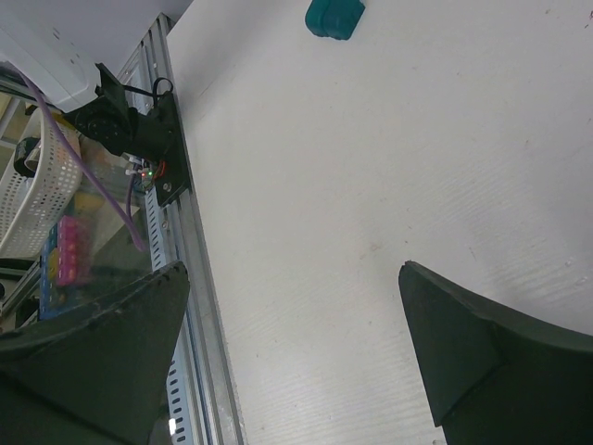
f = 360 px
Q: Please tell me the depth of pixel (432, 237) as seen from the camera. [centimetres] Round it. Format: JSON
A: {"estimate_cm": 28}
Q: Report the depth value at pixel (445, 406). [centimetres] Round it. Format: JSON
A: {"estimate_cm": 10}
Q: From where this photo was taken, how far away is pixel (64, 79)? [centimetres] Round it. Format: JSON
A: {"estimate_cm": 41}
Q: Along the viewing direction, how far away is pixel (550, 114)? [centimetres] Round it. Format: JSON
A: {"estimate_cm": 24}
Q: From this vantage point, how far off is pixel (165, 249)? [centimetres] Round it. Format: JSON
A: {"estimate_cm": 51}
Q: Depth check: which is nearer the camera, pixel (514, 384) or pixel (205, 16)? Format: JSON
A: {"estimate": "pixel (514, 384)"}
